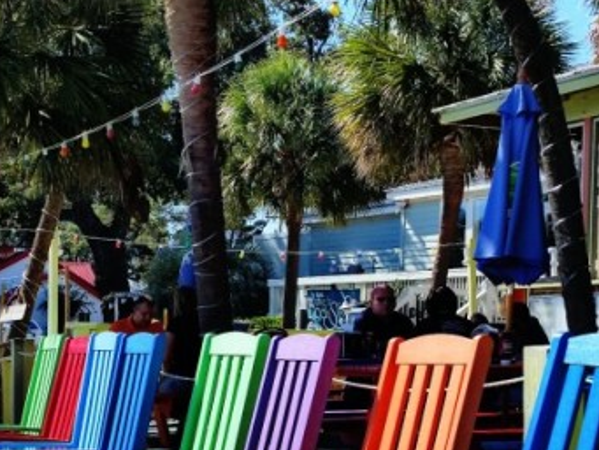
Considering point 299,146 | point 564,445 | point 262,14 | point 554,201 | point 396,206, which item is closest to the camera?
point 564,445

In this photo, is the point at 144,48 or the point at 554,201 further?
the point at 144,48

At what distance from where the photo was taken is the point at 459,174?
2090cm

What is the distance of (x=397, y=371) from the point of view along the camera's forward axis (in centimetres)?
476

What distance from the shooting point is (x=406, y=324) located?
11.4m

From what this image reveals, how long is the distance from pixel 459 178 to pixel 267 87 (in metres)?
5.78

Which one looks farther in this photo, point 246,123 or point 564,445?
point 246,123

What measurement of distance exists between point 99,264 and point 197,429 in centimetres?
3413

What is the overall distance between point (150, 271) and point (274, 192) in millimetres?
15332

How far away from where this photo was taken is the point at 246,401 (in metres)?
5.69

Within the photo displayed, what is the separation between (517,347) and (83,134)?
6244 mm

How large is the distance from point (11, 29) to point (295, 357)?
10.8 meters

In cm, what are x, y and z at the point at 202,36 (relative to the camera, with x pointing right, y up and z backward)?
(-72, 139, -1048)

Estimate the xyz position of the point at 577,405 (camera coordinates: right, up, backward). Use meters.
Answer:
(0.78, -0.51, -4.02)

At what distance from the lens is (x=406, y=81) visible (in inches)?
762

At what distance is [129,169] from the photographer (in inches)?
684

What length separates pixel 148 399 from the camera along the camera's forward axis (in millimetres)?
6721

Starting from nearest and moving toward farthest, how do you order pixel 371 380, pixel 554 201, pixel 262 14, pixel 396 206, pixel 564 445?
1. pixel 564 445
2. pixel 371 380
3. pixel 554 201
4. pixel 262 14
5. pixel 396 206

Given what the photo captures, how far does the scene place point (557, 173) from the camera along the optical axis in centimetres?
1182

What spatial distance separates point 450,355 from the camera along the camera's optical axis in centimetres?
444

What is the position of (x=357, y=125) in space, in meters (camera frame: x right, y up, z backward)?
(0.78, 1.34, -19.50)

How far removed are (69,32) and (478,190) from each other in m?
14.2

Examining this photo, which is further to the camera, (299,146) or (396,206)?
(396,206)
